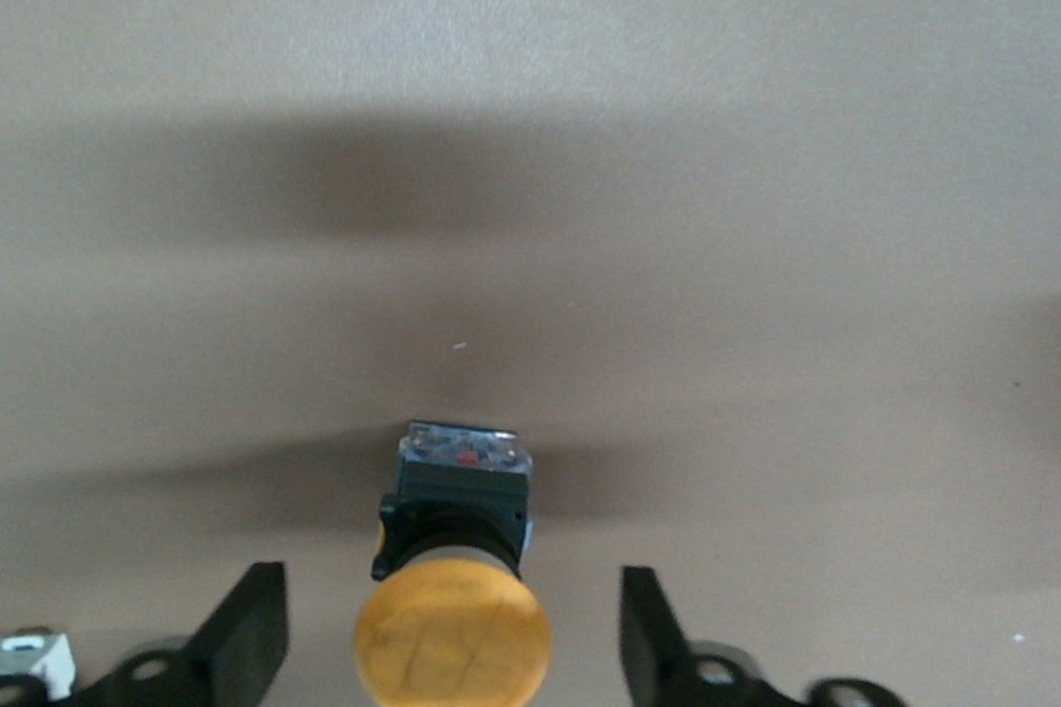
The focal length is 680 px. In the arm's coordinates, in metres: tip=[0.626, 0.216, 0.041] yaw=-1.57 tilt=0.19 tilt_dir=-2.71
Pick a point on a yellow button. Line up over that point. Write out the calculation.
Yellow button: pixel (451, 642)
Where the gripper would land: (459, 593)
Error right in the picture ≈ -0.002 m
Error up in the picture ≈ 0.014 m (measured parallel to the ground, though from here the point appears below the landing spot)
Picture right, in the arm's axes = (cos(yaw), sin(yaw)) = (cos(-1.57), sin(-1.57)) = (0.001, -1.000)
Picture up, in the arm's axes = (-sin(yaw), cos(yaw)) = (1.000, 0.001)
Move = error right × picture right + error up × picture up = -0.002 × (0.001, -1.000) + 0.014 × (1.000, 0.001) = (0.014, 0.002) m
New position = tip + move = (0.626, 0.216) + (0.014, 0.002) = (0.640, 0.218) m
Distance to move = √(0.014² + 0.002²) = 0.014 m
Lined up already (within 0.02 m)? 0.014 < 0.02, so yes
